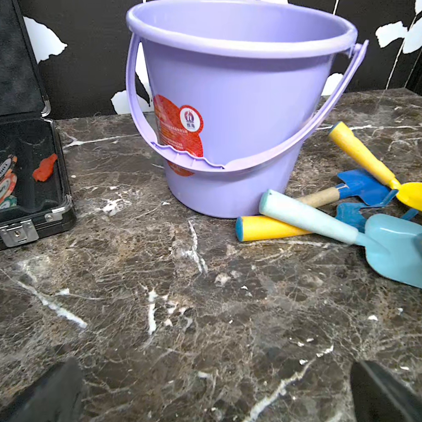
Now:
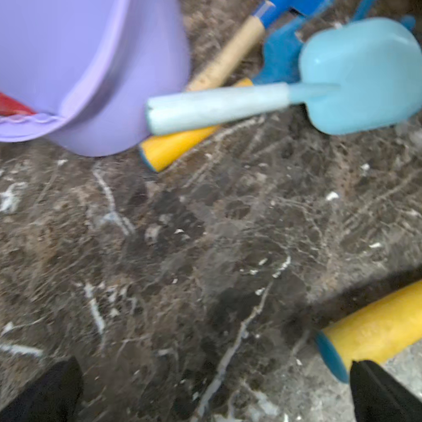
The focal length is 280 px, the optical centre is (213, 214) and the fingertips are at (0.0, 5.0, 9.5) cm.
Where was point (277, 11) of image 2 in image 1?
[349, 194]
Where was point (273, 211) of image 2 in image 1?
[324, 307]
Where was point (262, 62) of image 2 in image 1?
[335, 214]
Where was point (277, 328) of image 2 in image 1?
[313, 399]
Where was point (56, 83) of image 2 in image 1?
[232, 151]
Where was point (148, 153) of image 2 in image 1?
[245, 225]
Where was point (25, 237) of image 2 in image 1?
[113, 235]
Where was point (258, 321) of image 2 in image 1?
[297, 386]
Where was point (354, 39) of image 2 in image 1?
[404, 228]
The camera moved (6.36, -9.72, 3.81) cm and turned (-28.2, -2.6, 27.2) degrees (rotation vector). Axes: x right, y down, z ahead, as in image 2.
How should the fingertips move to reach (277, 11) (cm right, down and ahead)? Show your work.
In image 1: (349, 194)
Lens distortion: small, but non-square pixels can throw off triangulation
Depth by eye: about 23.7 cm
Right of the camera: about 5.4 cm
Down from the camera: about -16.1 cm
Offset = (right, down, depth) - fingertips = (5.4, -16.1, 23.7) - (0.0, 5.0, 9.5) = (5.4, -21.1, 14.2) cm
Is that point where the fingertips would close? no
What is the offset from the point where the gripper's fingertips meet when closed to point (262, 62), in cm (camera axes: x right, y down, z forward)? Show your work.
In image 1: (335, 214)
Lens distortion: small, but non-square pixels can throw off triangulation
Depth by eye: about 24.3 cm
Right of the camera: about 4.3 cm
Down from the camera: about -12.3 cm
Offset = (right, down, depth) - fingertips = (4.3, -12.3, 24.3) - (0.0, 5.0, 9.5) = (4.3, -17.3, 14.8) cm
Is that point where the fingertips would close? no
